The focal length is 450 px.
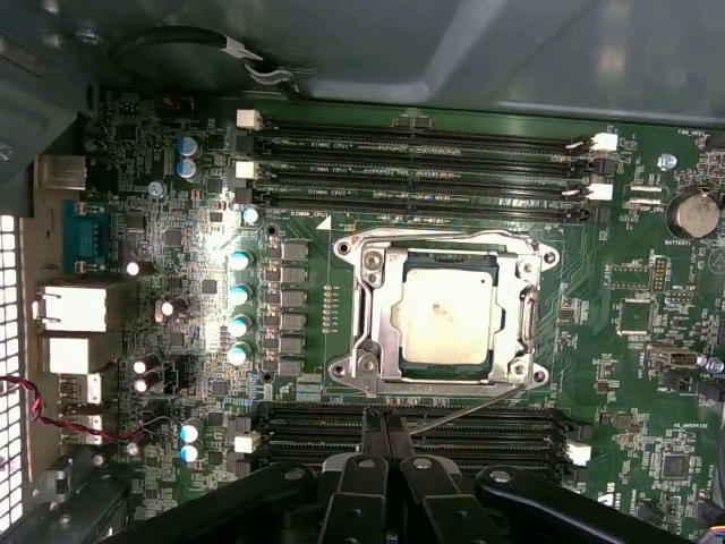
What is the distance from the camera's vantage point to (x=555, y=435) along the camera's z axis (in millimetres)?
209

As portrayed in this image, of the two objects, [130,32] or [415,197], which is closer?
[130,32]

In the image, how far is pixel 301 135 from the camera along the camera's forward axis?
0.195 m

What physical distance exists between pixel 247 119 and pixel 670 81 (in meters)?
0.157

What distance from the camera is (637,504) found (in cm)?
22.4

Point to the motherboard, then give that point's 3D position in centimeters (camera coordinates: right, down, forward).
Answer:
(657, 329), at (14.4, 2.4, 21.5)

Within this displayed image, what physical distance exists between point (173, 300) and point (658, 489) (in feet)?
0.827

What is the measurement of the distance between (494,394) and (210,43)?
7.28 inches

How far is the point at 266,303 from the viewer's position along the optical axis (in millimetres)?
204

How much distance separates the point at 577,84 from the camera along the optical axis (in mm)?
167

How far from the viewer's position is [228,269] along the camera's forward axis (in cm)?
20.1

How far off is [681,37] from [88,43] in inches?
7.03

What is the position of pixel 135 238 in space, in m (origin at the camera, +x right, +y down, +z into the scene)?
(-0.099, -0.019, 0.197)

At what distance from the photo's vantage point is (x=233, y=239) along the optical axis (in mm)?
200

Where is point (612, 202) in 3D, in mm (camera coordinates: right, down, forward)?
(118, -37, 208)

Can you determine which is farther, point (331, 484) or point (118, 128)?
point (118, 128)

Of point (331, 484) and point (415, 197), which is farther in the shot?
point (415, 197)

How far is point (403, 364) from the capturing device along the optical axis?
0.206m
